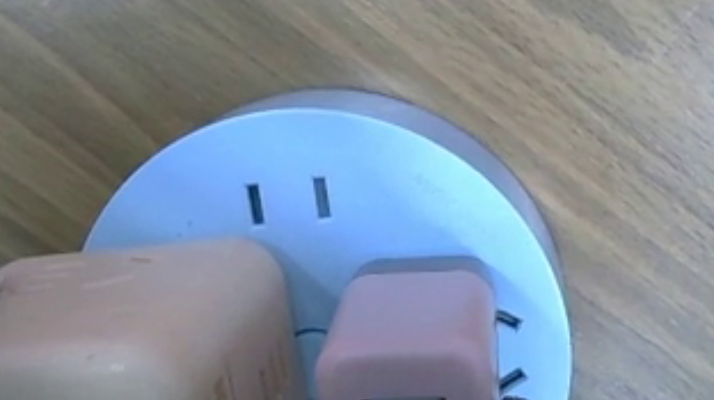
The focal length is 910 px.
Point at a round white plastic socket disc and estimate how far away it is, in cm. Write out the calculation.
Pixel: (344, 179)
Opposite edges: (125, 183), (562, 284)
Apparent span = √((562 − 125)² + (284 − 183)²) = 449 px
Real span ≈ 8.3 cm
Depth = focal length × real span ÷ apparent span = 910 × 8.3 ÷ 449 = 16.8 cm
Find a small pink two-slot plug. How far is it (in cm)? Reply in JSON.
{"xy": [406, 366], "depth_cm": 12.7}
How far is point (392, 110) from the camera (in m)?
0.17
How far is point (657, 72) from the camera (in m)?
0.18
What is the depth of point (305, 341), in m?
0.17
